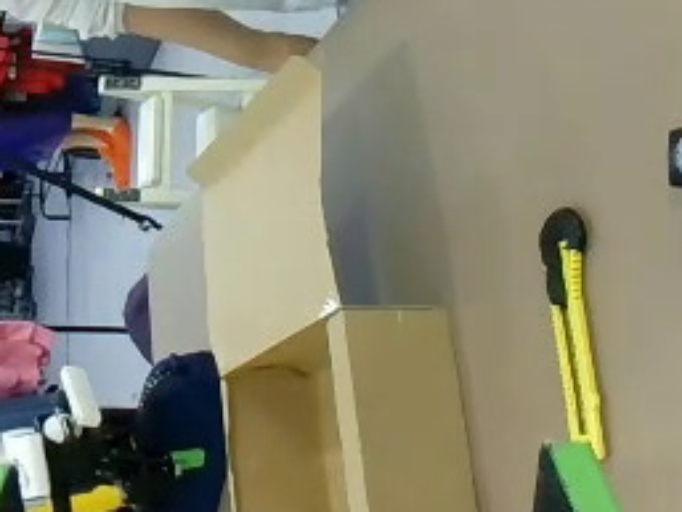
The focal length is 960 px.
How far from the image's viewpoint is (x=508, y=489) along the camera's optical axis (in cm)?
60.8

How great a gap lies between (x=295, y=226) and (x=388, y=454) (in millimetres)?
184

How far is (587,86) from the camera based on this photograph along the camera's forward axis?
0.55 metres

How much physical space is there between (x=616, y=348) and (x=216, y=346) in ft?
1.36

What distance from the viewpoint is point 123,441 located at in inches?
39.95

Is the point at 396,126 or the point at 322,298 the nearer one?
the point at 322,298

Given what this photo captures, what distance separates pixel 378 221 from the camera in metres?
0.77

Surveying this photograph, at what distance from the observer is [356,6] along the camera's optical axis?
0.80 metres

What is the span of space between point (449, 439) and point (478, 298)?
3.84 inches

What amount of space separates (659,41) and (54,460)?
744mm

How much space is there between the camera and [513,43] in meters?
0.61

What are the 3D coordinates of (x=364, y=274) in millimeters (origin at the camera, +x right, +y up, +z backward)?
(20, -15, -788)

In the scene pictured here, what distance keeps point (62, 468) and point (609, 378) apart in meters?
0.65

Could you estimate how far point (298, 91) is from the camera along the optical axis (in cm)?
71.5

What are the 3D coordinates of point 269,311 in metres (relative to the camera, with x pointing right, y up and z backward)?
(-0.055, -0.043, -0.745)

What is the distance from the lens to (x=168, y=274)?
1265 millimetres

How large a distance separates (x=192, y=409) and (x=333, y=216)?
0.33 metres

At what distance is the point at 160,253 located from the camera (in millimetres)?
1302

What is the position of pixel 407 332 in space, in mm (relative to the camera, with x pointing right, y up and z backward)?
(46, -53, -656)
